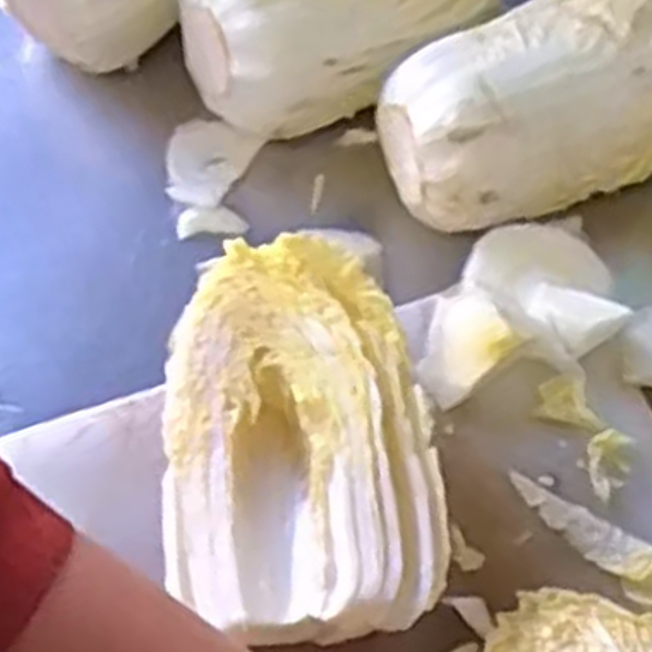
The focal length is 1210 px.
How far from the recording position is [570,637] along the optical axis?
1.571ft

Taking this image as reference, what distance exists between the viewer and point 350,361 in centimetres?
52.5

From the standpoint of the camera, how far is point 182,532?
0.517 m

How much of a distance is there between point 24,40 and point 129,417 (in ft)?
0.877

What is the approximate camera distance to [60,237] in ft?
2.183

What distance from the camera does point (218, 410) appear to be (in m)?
0.531

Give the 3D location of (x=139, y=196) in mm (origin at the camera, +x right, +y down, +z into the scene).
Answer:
(-101, -69, 675)

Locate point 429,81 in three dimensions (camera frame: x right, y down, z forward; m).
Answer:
(0.050, -0.116, 0.604)

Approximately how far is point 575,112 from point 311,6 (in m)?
0.140

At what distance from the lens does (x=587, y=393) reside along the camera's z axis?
0.566 m

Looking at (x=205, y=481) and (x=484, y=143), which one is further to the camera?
(x=484, y=143)

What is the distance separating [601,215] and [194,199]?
21.7 cm

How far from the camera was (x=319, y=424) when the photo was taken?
0.517 metres

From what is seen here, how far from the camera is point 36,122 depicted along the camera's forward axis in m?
0.707

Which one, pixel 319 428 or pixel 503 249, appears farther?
pixel 503 249

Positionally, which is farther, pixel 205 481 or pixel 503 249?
pixel 503 249

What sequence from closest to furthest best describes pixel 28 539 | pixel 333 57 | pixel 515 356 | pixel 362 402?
pixel 28 539, pixel 362 402, pixel 515 356, pixel 333 57

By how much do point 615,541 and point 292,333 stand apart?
0.171 m

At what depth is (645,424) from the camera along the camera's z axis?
568 millimetres

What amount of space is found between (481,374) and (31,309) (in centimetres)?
24.3

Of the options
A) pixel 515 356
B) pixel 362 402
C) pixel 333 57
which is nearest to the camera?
pixel 362 402

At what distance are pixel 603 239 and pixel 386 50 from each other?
15.0 cm

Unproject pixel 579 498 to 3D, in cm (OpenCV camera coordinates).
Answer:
(11.6, 7.9, 54.7)
